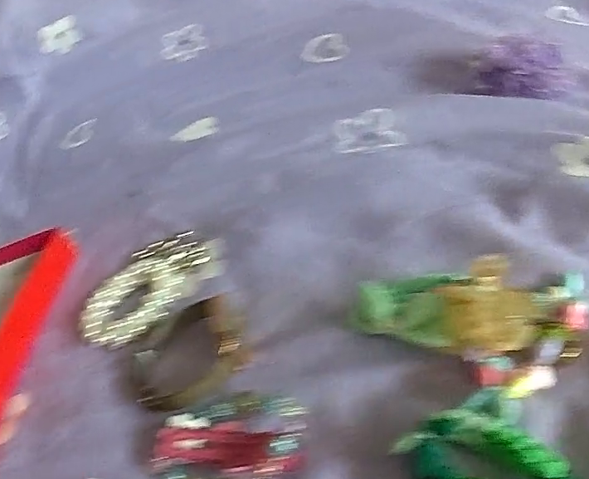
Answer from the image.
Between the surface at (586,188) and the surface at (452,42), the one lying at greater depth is the surface at (452,42).
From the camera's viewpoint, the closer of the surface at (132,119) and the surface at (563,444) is the surface at (563,444).
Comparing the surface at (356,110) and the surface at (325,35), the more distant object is the surface at (325,35).
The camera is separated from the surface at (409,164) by 11.8 inches.
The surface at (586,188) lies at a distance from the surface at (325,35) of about 11.1 inches.
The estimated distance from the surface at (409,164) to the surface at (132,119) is 10.5 inches.
